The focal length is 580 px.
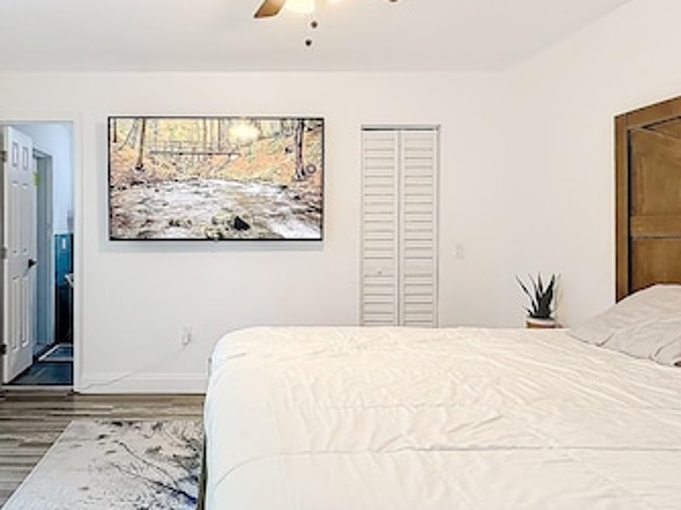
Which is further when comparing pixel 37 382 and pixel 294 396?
pixel 37 382

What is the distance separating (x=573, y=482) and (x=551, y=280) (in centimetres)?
305

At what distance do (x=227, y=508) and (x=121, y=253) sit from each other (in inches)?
132

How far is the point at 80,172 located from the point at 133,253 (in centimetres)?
74

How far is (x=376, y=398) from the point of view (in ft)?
5.97

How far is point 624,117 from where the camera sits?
133 inches

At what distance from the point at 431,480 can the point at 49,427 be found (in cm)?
294

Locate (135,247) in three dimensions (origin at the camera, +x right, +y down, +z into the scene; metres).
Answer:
(-1.56, -0.05, 4.13)

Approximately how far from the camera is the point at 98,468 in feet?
9.15

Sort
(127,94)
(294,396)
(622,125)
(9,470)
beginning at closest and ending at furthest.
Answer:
(294,396)
(9,470)
(622,125)
(127,94)

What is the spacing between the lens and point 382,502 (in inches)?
44.6

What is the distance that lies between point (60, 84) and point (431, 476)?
3.93 metres

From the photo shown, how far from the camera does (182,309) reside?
423cm

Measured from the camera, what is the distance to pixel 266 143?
165 inches

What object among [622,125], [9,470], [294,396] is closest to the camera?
[294,396]

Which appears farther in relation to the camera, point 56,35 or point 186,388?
point 186,388

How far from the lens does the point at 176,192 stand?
160 inches

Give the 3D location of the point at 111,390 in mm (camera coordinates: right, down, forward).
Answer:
(-1733, 1021, 4123)

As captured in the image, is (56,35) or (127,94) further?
(127,94)

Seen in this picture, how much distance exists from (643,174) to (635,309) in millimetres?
783

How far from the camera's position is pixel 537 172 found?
14.2 ft

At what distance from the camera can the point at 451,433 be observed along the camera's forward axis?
1535 mm

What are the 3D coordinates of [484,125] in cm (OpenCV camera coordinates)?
(103, -100, 465)
